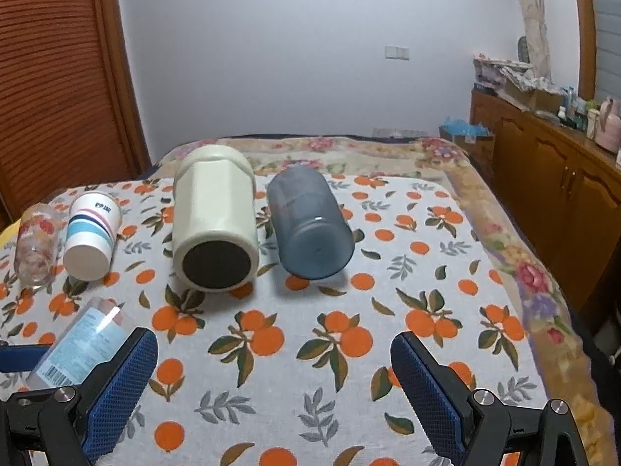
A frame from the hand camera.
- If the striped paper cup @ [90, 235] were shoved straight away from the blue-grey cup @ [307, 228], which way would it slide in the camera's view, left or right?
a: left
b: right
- a
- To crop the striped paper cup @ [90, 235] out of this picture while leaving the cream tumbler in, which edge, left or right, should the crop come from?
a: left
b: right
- a
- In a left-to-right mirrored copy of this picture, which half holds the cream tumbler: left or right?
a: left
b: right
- b
